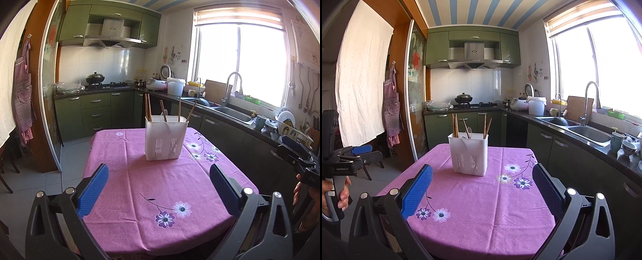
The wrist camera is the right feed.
I'm wondering whether the white caddy located at (468, 155) is less wide than 30 centimetres. True or false? true
Which of the white caddy located at (468, 155) and the pink cloth located at (482, 200) is at the front, depth-wise? Reply in plain English. From the camera's viewpoint, the closer of the white caddy located at (468, 155) and the pink cloth located at (482, 200) is the pink cloth.
Depth of the spoon located at (469, 131) from the viewer? Reply in plain English. From the viewpoint of this photo, the spoon located at (469, 131) is 47.9 centimetres away.
